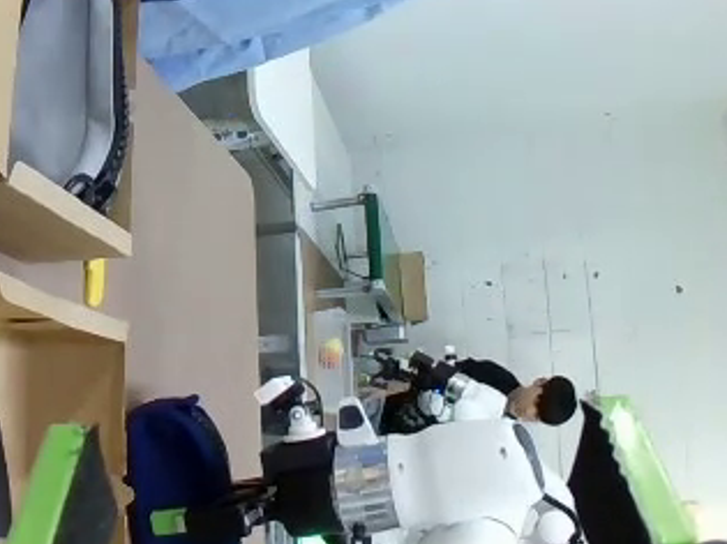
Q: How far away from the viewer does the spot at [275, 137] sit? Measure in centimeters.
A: 155.0 cm
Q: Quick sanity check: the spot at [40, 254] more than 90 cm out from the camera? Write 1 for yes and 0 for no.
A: 0
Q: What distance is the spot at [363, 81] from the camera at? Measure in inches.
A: 148.2 in
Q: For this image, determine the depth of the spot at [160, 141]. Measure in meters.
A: 0.901 m
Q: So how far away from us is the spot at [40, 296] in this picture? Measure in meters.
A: 0.453 m
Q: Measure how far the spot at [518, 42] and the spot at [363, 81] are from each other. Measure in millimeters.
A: 733 mm
